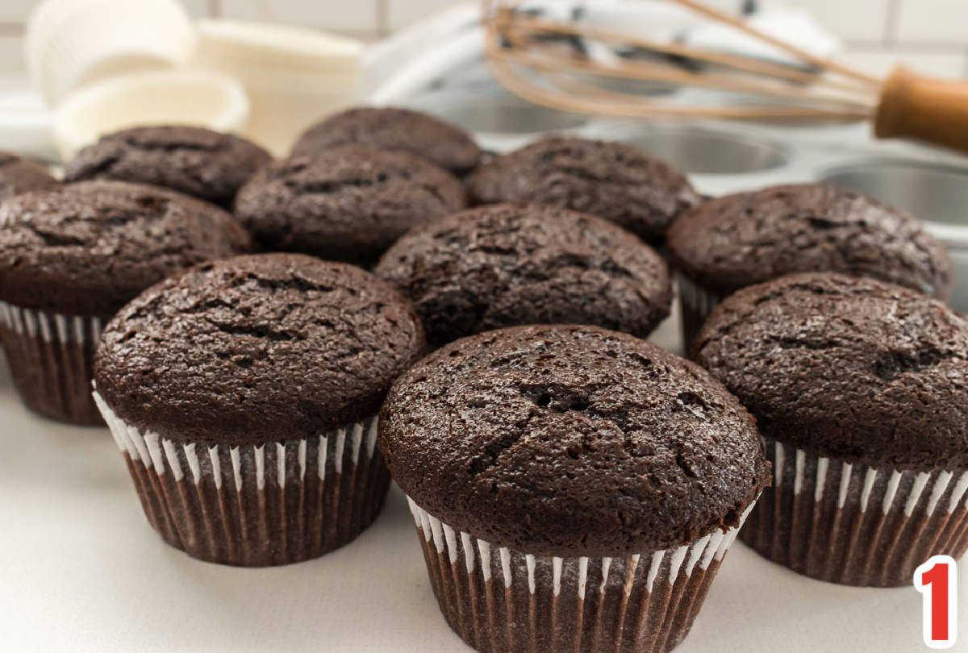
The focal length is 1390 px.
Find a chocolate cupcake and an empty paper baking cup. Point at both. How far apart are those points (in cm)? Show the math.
Chocolate cupcake: pixel (257, 402), depth ≈ 28.9 cm
Empty paper baking cup: pixel (149, 106), depth ≈ 50.4 cm
Offset in the image plane ≈ 12.1 cm
Depth offset = 50.4 - 28.9 = 21.5 cm
Straight-line distance = sqrt(offset in the image plane^2 + depth offset^2) = sqrt(12.1^2 + 21.5^2) = 24.7 cm
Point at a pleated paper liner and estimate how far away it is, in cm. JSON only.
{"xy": [257, 492], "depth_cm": 30.1}
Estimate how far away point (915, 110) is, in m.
0.449
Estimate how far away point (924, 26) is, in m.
0.659
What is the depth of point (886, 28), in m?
0.661
